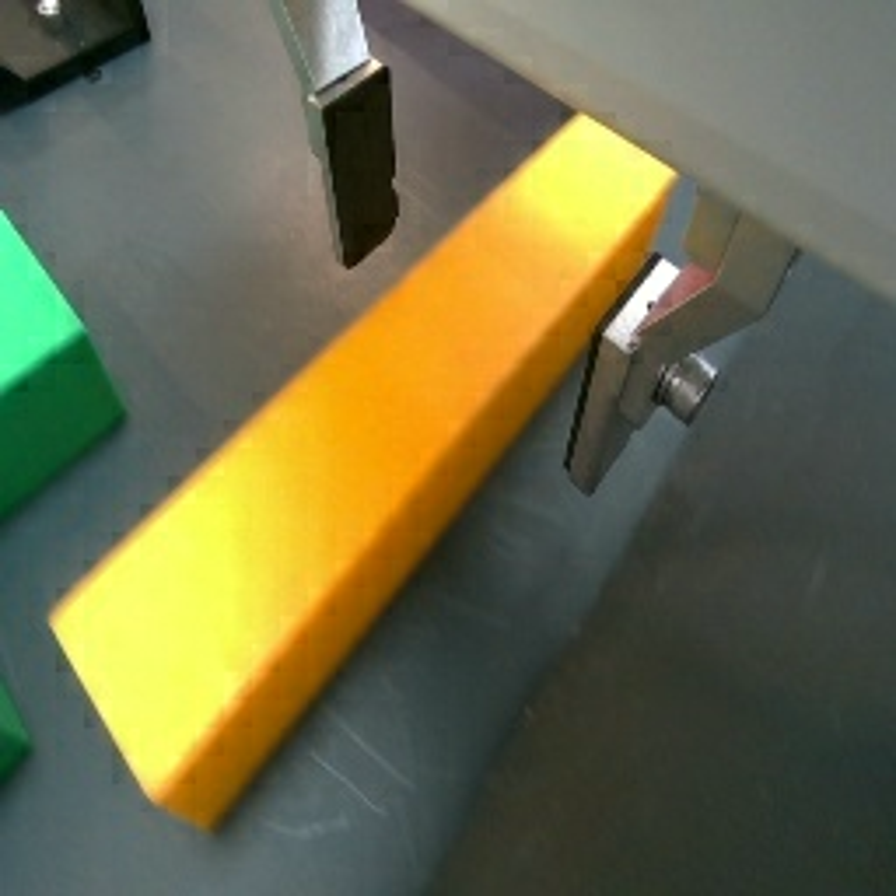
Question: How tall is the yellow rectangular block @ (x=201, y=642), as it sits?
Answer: About 3.7 cm.

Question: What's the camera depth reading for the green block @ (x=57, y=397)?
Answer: About 14.9 cm.

